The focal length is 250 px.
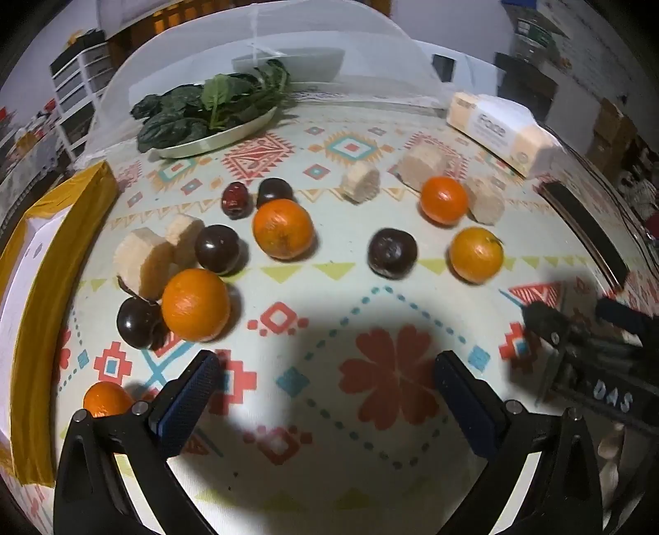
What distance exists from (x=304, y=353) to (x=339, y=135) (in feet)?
0.743

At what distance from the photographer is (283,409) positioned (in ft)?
0.335

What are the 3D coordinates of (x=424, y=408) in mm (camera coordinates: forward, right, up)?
(101, 45, -60)

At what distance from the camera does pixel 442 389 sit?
0.096 m

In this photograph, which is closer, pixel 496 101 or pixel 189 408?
pixel 189 408

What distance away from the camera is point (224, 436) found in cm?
9.3

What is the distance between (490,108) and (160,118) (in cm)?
37.8

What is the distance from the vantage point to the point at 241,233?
0.159 meters

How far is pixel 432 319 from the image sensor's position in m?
0.126

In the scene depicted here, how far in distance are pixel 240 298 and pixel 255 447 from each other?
78mm

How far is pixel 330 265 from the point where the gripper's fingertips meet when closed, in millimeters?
45

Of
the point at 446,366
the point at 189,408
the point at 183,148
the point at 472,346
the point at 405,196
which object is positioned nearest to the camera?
the point at 189,408

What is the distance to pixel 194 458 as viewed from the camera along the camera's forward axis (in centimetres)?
8.5

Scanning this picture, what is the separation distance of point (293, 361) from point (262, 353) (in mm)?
15

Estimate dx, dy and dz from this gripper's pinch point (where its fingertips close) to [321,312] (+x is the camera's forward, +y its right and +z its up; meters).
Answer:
(-0.002, -0.003, 0.018)

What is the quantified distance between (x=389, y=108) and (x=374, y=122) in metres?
0.068

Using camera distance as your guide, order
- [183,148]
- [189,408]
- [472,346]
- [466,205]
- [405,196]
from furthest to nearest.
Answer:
[183,148], [405,196], [466,205], [472,346], [189,408]

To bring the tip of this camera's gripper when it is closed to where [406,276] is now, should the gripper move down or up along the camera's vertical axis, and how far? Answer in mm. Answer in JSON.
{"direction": "up", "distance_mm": 36}

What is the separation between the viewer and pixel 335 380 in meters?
0.110

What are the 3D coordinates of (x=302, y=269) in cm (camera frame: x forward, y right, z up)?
(14.3, -1.4, 0.5)

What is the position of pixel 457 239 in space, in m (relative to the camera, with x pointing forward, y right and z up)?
(0.129, 0.074, 0.022)

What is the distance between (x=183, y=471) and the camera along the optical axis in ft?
0.262

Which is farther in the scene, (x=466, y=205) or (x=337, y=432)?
(x=466, y=205)

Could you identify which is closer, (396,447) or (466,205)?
(396,447)

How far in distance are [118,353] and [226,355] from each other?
0.256 feet

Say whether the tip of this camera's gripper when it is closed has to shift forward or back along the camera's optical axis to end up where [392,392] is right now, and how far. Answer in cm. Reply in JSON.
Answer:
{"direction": "back", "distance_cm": 2.5}

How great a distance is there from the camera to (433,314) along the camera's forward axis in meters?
0.128
